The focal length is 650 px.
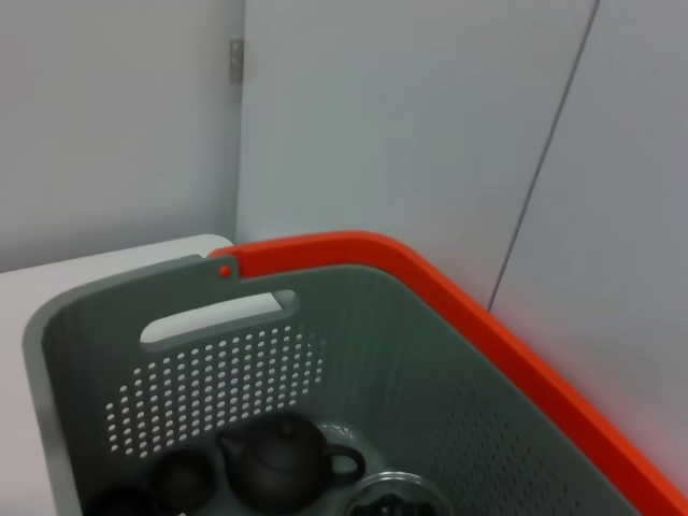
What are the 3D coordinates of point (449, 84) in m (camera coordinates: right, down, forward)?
(0.065, -0.115, 0.430)

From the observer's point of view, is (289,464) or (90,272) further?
(90,272)

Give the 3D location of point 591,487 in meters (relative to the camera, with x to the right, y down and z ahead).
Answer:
(0.134, 0.127, 0.366)

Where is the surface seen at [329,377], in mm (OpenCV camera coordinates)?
(-17, 96, 532)

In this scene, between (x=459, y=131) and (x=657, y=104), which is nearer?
(x=657, y=104)

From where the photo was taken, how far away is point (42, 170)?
658 millimetres

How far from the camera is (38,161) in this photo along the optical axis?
2.133 ft

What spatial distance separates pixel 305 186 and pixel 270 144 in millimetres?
74

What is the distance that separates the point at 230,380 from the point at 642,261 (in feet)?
0.976

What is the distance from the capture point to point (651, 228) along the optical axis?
332 millimetres

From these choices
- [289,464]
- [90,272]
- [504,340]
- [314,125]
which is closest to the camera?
[504,340]

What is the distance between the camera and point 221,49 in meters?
0.674

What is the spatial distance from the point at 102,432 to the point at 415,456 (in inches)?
8.96

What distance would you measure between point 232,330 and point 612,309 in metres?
0.253

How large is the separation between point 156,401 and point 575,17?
359 mm

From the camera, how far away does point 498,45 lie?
389 millimetres

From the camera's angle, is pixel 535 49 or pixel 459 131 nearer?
pixel 535 49

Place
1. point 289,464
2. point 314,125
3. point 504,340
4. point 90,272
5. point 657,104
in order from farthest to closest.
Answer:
1. point 90,272
2. point 314,125
3. point 289,464
4. point 504,340
5. point 657,104

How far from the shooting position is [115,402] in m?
0.437

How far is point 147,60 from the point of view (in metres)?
0.642

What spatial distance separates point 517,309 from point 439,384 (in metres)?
0.082

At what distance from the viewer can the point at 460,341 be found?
0.434 metres

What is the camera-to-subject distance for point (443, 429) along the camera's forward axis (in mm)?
468
